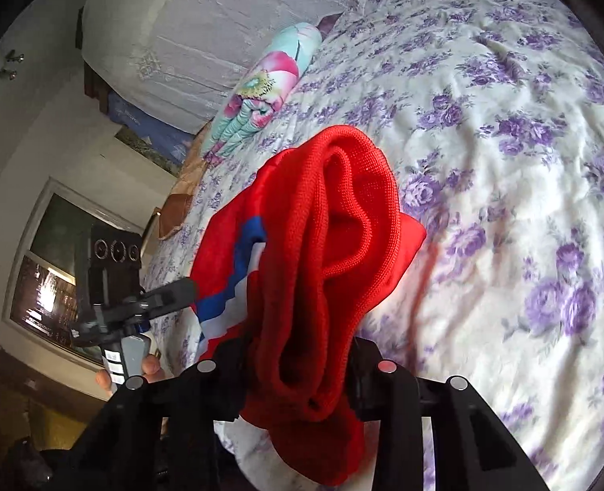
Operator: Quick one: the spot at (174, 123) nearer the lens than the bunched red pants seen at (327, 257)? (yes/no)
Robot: no
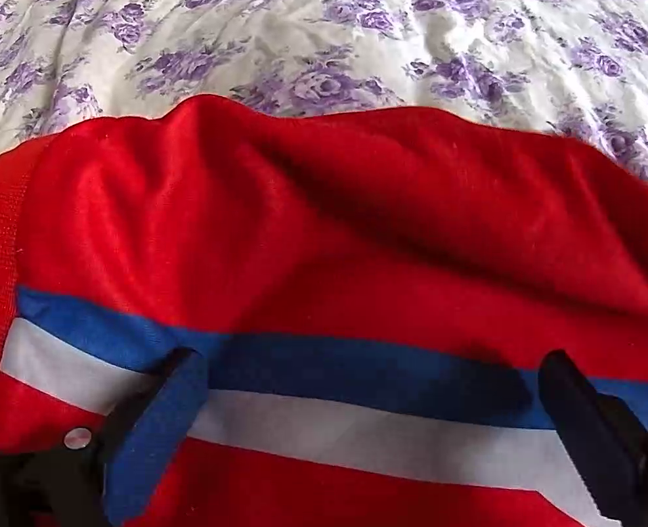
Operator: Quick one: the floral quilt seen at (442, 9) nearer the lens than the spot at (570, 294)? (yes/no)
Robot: no
